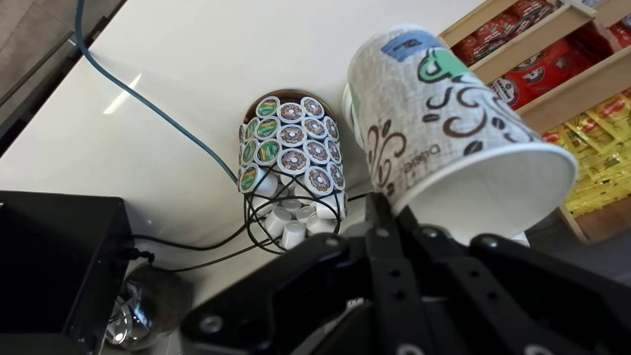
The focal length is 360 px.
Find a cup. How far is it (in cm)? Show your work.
Location: (432, 112)
Opposite edges: (391, 206), (490, 90)
Size in the image = √((490 - 391)² + (206 - 90)²) = 153 px
Actual size ≈ 6.7 cm
Distance from the camera = focal length · actual size / size in the image = 360 · 6.7 / 153 = 15.8 cm
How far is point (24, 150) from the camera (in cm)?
75.3
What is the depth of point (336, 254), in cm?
11.6
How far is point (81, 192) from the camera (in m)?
0.846
